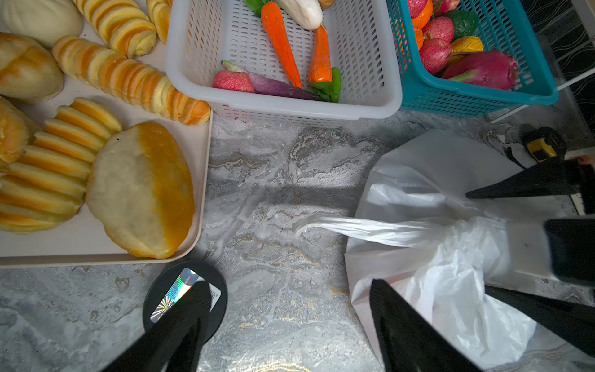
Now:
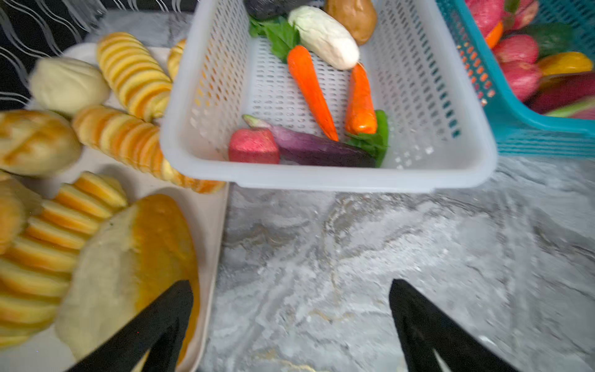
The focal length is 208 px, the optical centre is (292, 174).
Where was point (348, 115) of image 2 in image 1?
[311, 69]
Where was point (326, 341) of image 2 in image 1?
[288, 228]
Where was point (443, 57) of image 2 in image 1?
[380, 27]
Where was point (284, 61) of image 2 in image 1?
[258, 15]
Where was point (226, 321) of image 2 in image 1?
[215, 218]
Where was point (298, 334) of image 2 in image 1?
[268, 225]
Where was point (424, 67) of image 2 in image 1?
[368, 34]
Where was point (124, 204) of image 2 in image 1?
[119, 128]
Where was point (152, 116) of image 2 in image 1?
[134, 54]
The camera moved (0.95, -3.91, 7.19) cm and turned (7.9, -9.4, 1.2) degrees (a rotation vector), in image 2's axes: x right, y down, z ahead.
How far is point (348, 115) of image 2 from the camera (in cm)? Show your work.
In image 1: (311, 69)
Lens distortion: small, but non-square pixels can throw off triangulation
Estimated depth: about 26.5 cm
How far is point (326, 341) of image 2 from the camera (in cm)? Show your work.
In image 1: (288, 228)
Lens distortion: small, but non-square pixels can throw off triangulation
Estimated depth: about 19.6 cm
